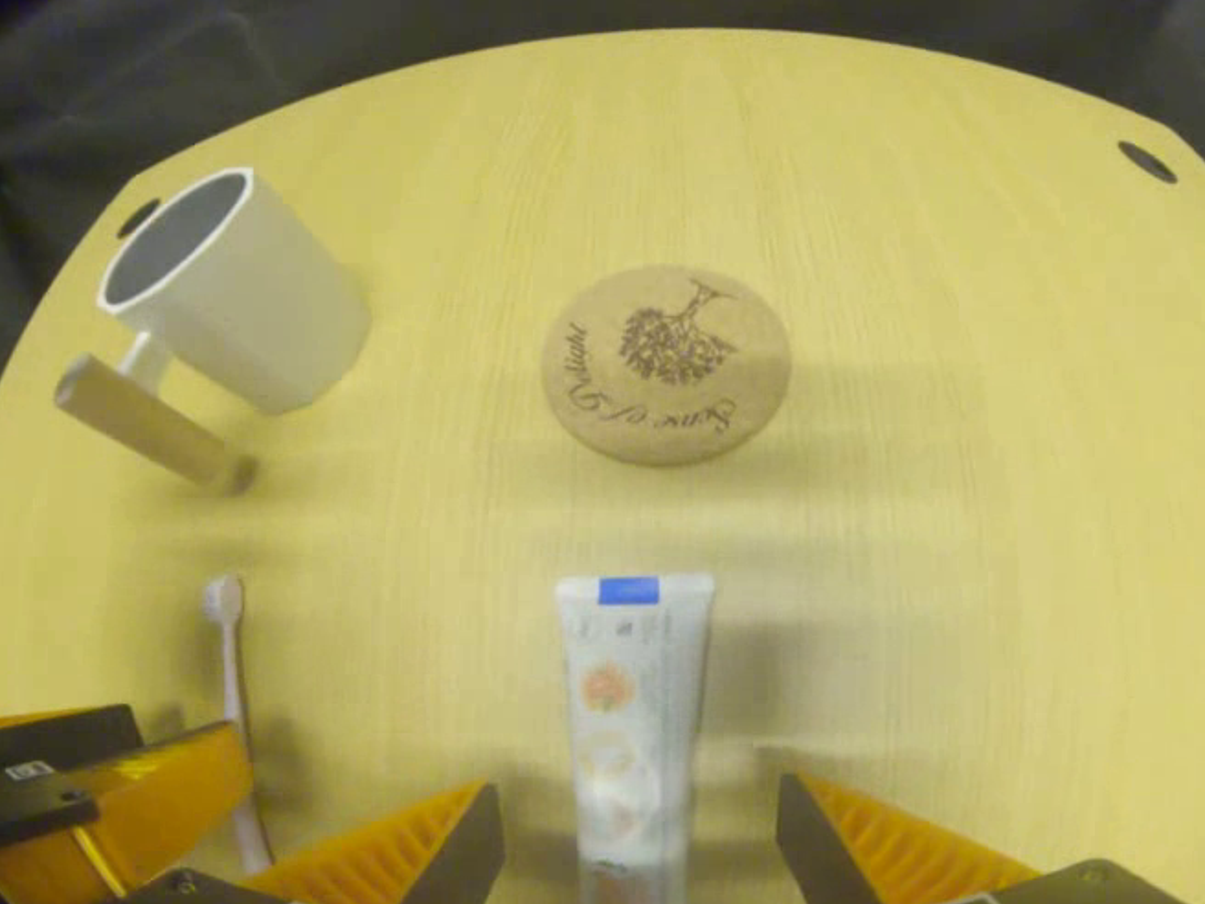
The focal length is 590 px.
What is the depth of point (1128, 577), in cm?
16.7
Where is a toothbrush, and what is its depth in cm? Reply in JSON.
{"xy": [223, 592], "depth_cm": 19.9}
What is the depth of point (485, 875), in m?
0.127
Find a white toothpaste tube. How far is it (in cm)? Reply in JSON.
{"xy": [640, 849], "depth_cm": 14.2}
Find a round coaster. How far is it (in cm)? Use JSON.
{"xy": [664, 362], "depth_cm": 21.0}
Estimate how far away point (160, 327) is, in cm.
14.3
